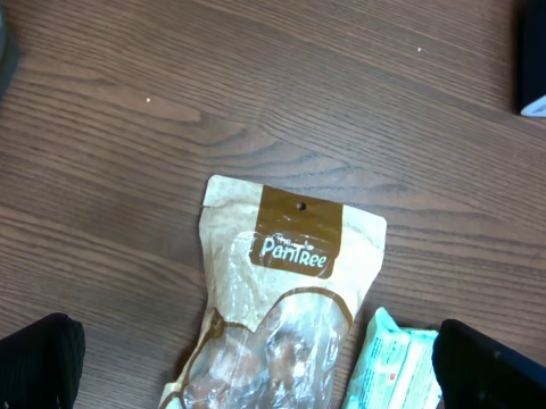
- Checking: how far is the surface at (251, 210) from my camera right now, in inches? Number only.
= 11
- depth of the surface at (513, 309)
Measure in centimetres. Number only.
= 34
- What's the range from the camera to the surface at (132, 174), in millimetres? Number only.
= 293
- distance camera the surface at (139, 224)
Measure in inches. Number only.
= 11
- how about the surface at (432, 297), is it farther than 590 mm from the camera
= No
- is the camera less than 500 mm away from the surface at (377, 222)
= Yes
